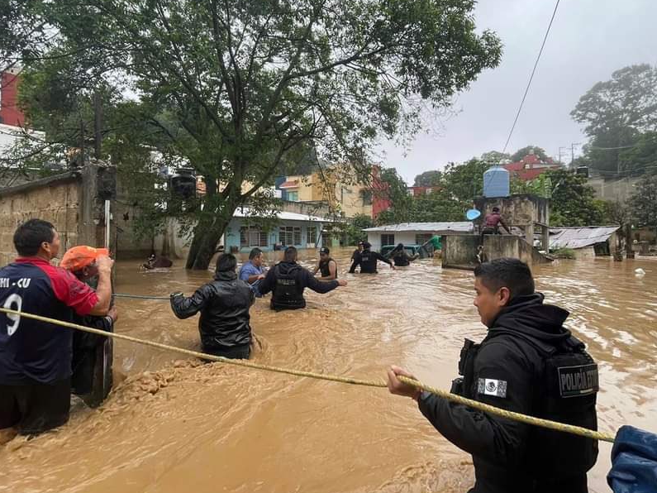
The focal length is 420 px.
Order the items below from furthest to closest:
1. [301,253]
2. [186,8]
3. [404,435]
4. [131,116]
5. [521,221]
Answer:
1. [301,253]
2. [521,221]
3. [131,116]
4. [186,8]
5. [404,435]

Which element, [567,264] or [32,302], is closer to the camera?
[32,302]

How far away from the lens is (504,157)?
41697mm

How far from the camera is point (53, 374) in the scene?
3109 mm

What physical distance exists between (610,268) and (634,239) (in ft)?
43.4

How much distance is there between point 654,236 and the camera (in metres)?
26.8

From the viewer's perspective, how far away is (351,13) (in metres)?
10.9

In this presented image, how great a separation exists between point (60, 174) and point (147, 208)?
28.5 feet

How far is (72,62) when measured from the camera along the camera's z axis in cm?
1028

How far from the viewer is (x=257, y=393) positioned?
4.12 meters

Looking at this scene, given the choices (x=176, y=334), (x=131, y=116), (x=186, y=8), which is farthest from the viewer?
(x=131, y=116)

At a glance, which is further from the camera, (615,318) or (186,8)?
(186,8)

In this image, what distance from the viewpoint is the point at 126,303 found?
818 centimetres

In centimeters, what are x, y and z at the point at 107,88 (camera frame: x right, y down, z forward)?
(-630, -451, 1207)

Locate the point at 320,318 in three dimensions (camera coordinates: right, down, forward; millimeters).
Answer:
(-138, 1246, 7476)

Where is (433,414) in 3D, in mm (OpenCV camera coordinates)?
(407, 649, 1653)

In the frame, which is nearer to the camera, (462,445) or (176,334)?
(462,445)

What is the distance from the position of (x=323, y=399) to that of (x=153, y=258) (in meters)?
13.4

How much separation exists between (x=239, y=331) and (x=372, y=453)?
2.29 m

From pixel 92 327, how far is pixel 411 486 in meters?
2.73

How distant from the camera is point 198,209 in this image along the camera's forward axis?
1218 cm

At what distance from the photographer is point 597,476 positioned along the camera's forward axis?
2857 mm

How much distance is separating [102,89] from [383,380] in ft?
37.6
